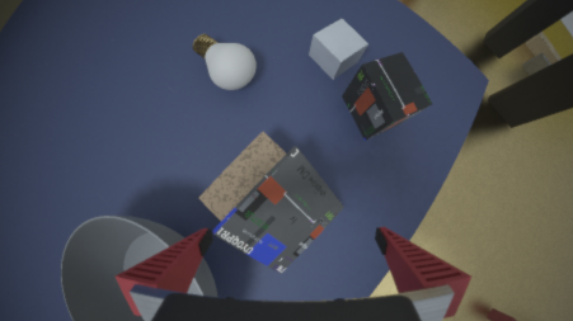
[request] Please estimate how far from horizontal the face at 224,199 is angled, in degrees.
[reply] 0
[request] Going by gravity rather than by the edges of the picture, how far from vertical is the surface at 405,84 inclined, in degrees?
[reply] 90
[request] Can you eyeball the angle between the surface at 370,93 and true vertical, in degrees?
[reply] 1
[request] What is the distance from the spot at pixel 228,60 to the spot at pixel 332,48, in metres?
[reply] 0.112
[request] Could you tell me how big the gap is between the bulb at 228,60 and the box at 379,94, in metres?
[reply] 0.105
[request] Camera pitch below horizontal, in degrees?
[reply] 82
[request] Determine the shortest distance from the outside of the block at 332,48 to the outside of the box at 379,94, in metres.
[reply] 0.024
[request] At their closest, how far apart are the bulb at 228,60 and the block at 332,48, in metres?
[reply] 0.069
